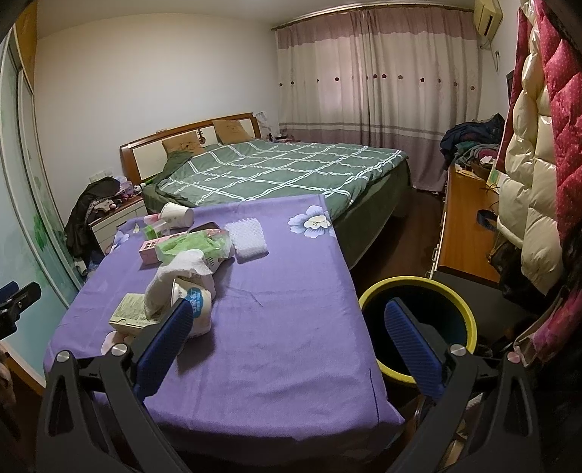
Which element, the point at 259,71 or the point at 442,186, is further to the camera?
the point at 259,71

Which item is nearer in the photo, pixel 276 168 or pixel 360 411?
pixel 360 411

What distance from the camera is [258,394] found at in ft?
0.727

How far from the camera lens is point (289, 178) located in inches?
58.16

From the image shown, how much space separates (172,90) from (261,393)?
9.614 feet

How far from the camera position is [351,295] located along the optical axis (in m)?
0.353

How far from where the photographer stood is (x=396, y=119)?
247.1 cm

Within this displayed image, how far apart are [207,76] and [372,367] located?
3236 millimetres

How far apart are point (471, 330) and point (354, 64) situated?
10.822ft

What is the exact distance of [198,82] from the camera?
7.391ft

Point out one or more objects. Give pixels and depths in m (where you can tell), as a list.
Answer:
- bin [446, 315]: 0.372 m
- white cup [196, 310]

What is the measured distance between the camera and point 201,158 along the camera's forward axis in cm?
216.7

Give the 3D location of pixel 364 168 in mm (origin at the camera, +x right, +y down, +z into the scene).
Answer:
(506, -464, 1492)

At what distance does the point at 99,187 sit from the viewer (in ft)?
5.013

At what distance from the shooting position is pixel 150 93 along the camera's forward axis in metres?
1.849

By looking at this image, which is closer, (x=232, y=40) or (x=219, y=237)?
(x=219, y=237)

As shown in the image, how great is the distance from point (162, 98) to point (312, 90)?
2106mm

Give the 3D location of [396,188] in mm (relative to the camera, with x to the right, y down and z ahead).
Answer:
(853, -386, 1718)
